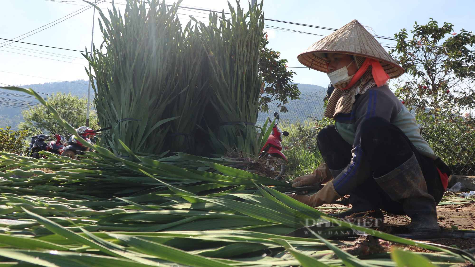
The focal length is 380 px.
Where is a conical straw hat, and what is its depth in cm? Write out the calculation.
Location: (349, 46)
Edges: (298, 54), (403, 69)
Apparent span = sqrt((403 - 298)^2 + (69 - 54)^2) = 106 px
Actual span: about 44.5 cm
Distance from the camera = focal length * actual span / apparent span = 380 * 44.5 / 106 = 159.5 cm
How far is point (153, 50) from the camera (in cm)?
216.0
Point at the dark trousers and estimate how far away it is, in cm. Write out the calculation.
Location: (378, 158)
Edges: (317, 135), (443, 189)
Apparent span = sqrt((443 - 317)^2 + (189 - 135)^2) = 137 px
Actual span: about 51.9 cm
Distance from the camera = focal length * actual span / apparent span = 380 * 51.9 / 137 = 144.0 cm
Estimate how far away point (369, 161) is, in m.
1.41
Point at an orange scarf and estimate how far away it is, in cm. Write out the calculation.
Location: (375, 71)
Edges: (341, 89), (383, 70)
Apparent span = sqrt((383 - 341)^2 + (89 - 70)^2) = 46 px
Actual span: about 18.8 cm
Distance from the camera = focal length * actual span / apparent span = 380 * 18.8 / 46 = 155.3 cm
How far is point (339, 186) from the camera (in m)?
1.41
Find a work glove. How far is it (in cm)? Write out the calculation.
Location: (318, 196)
Edges: (286, 194), (337, 193)
Apparent span = sqrt((337 - 286)^2 + (194 - 193)^2) = 51 px
Actual span: about 19.7 cm
Distance from the camera = focal length * actual span / apparent span = 380 * 19.7 / 51 = 146.8 cm
